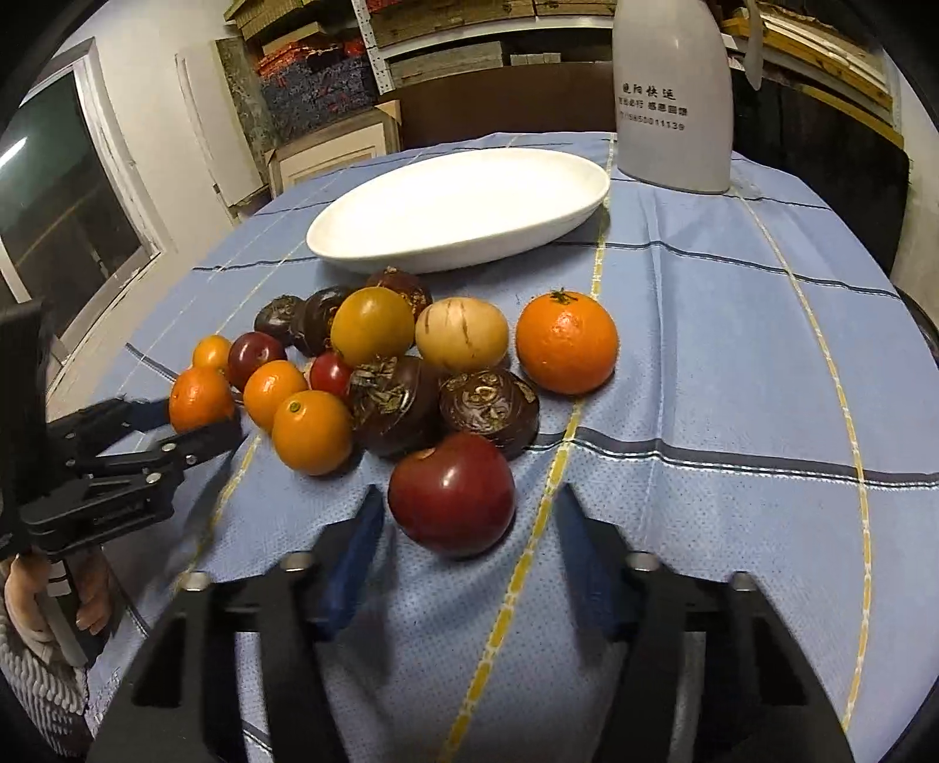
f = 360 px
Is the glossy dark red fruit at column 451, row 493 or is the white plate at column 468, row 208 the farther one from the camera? The white plate, it's more distant.
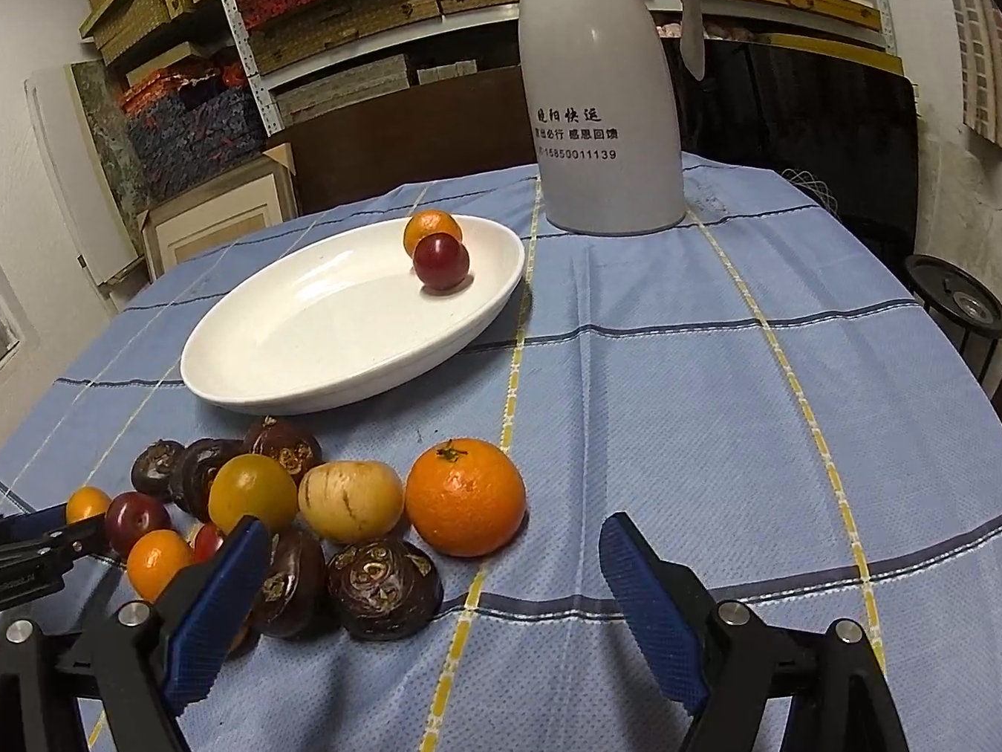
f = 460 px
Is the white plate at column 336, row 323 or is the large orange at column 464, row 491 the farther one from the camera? The white plate, it's more distant.
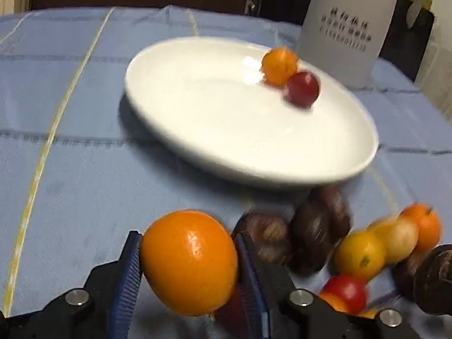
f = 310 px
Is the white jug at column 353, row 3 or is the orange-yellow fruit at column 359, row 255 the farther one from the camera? The white jug, it's more distant.
